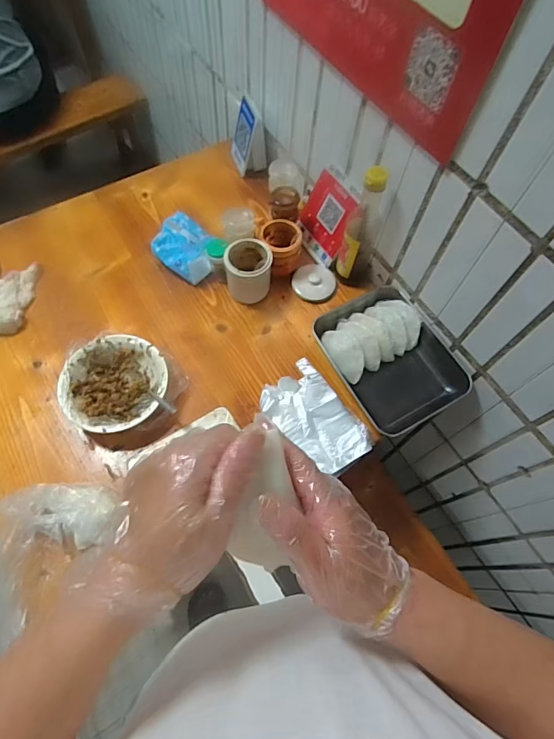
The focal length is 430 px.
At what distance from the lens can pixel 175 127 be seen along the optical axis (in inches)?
57.23

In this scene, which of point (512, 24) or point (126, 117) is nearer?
point (512, 24)

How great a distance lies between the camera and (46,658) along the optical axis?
0.24m

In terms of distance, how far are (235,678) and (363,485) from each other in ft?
2.22

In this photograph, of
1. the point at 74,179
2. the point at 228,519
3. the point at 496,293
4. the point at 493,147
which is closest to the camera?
the point at 228,519

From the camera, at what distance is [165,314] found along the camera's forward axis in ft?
2.73

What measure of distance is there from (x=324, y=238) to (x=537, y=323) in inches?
16.81

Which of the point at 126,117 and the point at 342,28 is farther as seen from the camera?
the point at 126,117

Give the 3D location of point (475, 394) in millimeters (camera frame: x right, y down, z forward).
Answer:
(354, 45, 767)

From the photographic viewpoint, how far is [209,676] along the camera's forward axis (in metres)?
0.30

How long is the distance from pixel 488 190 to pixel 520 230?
0.07 metres

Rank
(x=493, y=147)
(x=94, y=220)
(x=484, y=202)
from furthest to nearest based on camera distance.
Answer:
(x=94, y=220), (x=484, y=202), (x=493, y=147)

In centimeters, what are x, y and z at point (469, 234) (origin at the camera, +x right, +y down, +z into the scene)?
(27.6, -19.4, 61.5)

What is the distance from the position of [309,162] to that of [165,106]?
85.6cm

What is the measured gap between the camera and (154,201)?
0.94 m

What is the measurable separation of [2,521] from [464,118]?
83.2cm

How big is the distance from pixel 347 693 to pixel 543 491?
2.022 feet

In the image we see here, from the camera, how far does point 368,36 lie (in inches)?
23.14

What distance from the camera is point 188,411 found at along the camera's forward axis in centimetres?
74.3

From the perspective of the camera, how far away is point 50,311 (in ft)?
2.66

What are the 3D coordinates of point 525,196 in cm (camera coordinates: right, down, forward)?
(29.7, -20.7, 51.2)

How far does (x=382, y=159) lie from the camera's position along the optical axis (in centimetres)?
68.2

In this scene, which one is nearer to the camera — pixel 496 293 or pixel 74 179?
pixel 496 293
